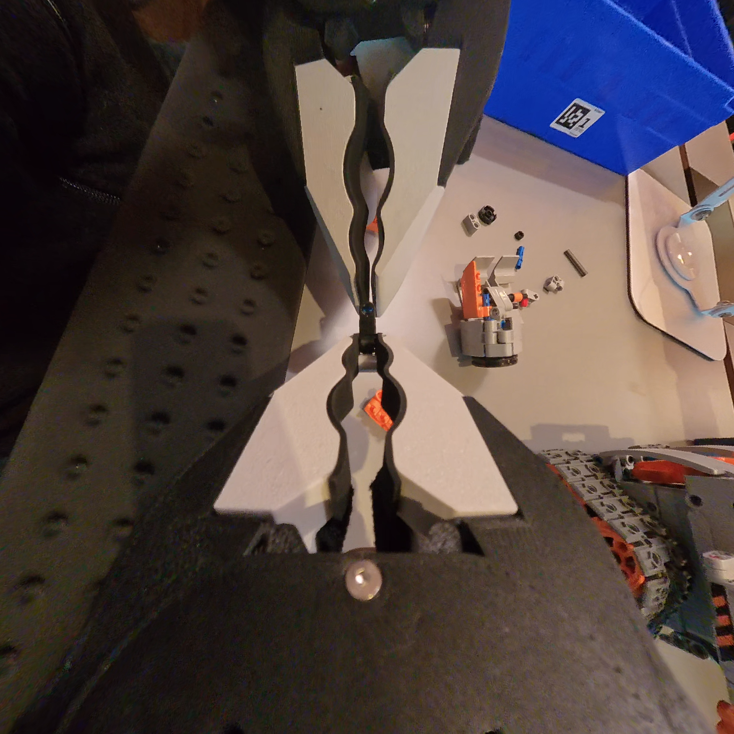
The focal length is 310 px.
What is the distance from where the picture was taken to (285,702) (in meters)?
0.04

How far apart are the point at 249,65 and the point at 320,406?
242 millimetres

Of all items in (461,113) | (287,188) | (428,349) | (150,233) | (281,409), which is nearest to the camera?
(281,409)

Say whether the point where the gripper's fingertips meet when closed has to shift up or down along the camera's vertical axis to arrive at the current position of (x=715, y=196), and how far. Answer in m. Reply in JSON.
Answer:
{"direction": "up", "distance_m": 0.189}

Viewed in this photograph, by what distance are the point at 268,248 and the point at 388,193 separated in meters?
0.08

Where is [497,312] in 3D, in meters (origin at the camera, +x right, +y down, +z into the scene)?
(0.085, -0.035, 0.201)

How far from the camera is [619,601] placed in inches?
2.00

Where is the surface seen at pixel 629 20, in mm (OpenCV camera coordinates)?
(196, -258, 229)

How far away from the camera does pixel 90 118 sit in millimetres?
169

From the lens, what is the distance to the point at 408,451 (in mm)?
76

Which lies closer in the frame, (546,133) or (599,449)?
(599,449)

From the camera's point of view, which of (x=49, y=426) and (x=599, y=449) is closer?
(x=49, y=426)

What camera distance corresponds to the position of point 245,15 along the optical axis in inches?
8.19

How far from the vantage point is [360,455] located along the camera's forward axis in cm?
18.9

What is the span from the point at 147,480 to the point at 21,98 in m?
0.17

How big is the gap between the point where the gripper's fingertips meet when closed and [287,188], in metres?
0.11

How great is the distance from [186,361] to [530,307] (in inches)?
10.56

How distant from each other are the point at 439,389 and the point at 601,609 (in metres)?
0.06

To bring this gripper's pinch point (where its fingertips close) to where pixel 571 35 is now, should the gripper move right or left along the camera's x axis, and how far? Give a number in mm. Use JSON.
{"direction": "right", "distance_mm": 161}

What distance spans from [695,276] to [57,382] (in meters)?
0.59

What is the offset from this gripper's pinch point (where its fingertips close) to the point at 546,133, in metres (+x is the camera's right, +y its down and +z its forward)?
(0.193, -0.236, 0.180)

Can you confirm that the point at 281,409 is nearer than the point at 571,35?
Yes

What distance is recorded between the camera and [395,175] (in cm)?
12.5

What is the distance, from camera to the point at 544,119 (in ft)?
1.04

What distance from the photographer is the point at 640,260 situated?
0.35 m

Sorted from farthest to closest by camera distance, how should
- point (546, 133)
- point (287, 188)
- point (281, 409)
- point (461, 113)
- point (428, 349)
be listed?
1. point (546, 133)
2. point (428, 349)
3. point (287, 188)
4. point (461, 113)
5. point (281, 409)

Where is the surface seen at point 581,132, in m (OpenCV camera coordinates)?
(0.229, -0.250, 0.329)
